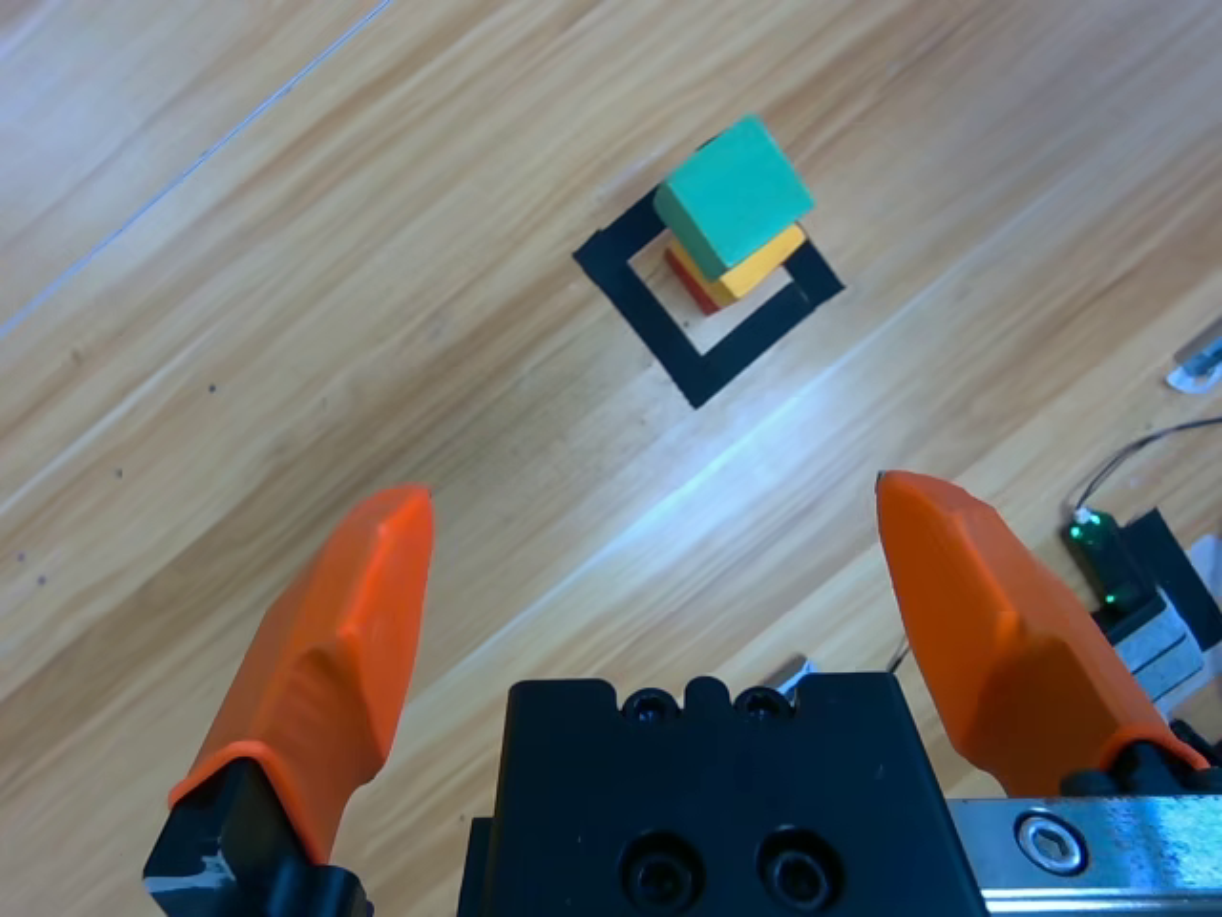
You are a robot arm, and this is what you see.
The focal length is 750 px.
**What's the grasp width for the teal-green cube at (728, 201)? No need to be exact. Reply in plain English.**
About 48 millimetres across.

